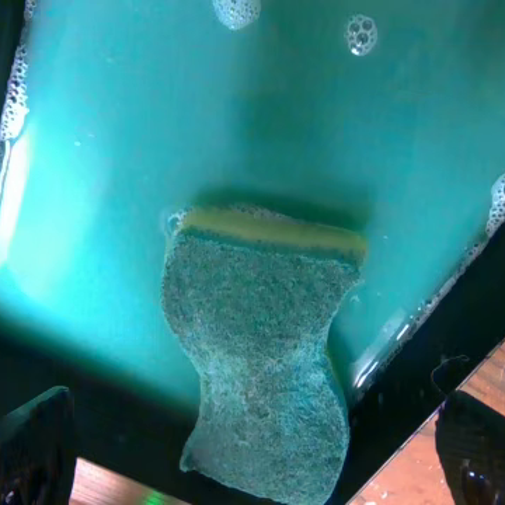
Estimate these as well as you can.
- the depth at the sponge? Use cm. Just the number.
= 15.2
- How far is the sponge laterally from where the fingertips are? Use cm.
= 0.2 right
